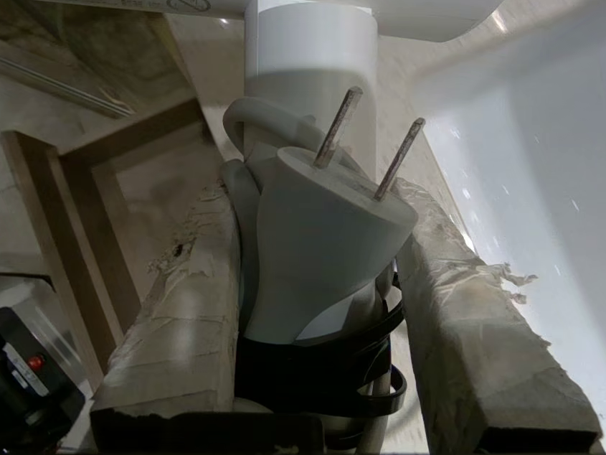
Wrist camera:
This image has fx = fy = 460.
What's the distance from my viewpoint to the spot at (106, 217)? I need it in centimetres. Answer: Depth: 82.8 centimetres.
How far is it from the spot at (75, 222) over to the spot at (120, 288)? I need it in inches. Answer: It comes to 5.3 inches.
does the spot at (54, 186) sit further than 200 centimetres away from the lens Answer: No
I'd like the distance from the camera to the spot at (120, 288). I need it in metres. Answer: Somewhere near 0.786 metres.
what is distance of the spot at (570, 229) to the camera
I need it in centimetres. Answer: I'd say 44.1 centimetres.
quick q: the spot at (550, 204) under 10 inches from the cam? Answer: No
